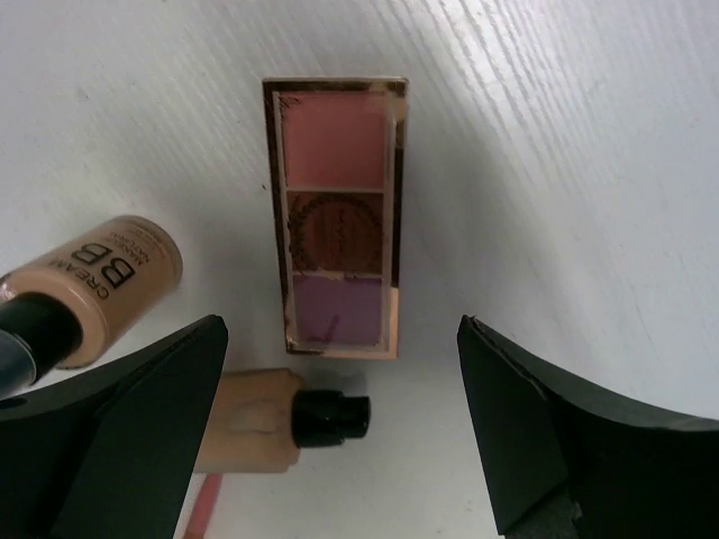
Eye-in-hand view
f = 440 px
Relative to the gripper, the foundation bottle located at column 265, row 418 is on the left.
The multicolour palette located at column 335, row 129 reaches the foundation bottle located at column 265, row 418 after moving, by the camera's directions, 2.9 centimeters left, 10.4 centimeters down and 3.0 centimeters forward.
